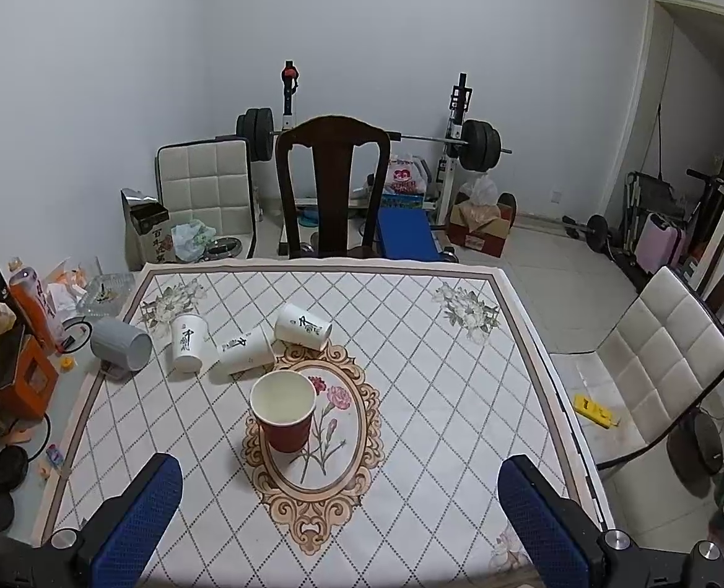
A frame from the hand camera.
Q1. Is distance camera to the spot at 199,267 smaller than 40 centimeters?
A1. no

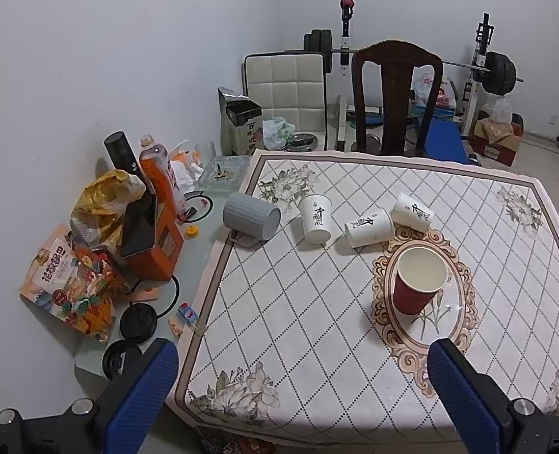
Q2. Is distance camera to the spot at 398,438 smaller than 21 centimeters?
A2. no

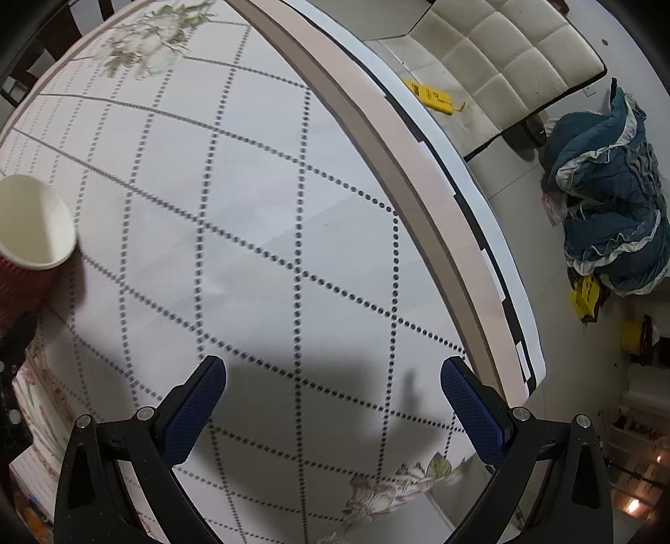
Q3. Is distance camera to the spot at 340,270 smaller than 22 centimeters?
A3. yes

